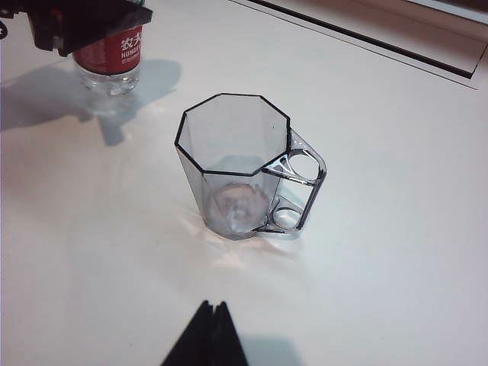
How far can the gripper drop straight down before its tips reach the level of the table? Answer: approx. 0.170 m
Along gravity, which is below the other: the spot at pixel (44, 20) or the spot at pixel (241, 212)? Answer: the spot at pixel (241, 212)
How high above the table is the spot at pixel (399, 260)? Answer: approx. 0.000 m
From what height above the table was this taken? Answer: approx. 0.269 m
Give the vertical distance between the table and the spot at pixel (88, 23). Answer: approx. 0.121 m
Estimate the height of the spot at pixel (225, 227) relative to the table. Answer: approx. 0.019 m
